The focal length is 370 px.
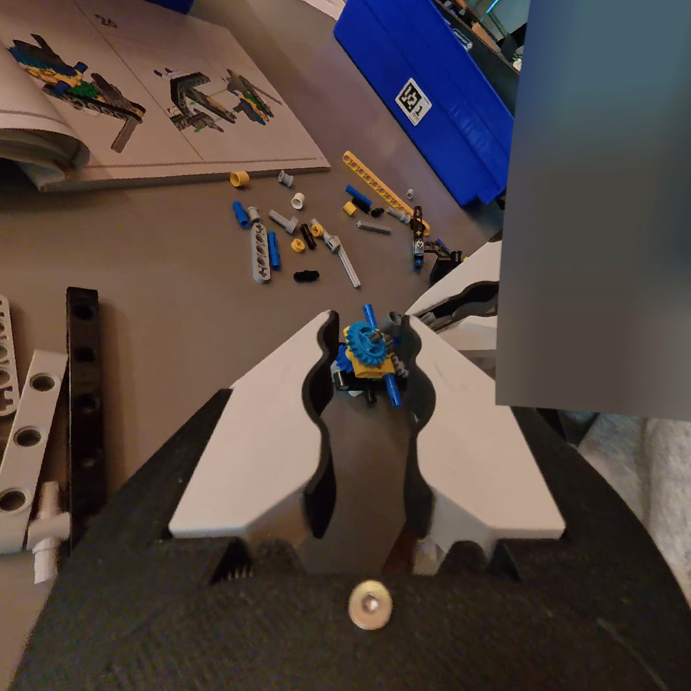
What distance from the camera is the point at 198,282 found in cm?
17.2

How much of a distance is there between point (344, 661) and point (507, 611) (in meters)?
0.022

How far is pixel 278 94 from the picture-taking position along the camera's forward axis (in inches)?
11.53

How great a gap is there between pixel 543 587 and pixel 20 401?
0.434ft

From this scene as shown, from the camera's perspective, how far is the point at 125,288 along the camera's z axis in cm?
15.1

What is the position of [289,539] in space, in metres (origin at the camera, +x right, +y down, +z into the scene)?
(-0.010, 0.036, 0.069)

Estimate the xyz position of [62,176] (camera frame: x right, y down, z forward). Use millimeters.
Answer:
(-104, -63, 150)

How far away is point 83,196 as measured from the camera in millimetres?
158

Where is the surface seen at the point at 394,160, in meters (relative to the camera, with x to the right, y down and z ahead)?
(0.055, -0.198, 0.396)

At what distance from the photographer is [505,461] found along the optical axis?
2.86 inches

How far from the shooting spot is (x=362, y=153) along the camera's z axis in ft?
1.147

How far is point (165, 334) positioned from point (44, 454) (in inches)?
2.17

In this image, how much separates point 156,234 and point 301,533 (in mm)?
150

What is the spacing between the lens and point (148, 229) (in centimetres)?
16.9

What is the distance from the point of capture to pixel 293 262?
0.218 meters

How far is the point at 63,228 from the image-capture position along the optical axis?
0.148 meters

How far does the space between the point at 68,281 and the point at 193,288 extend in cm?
4.3

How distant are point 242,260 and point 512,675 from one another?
0.188m
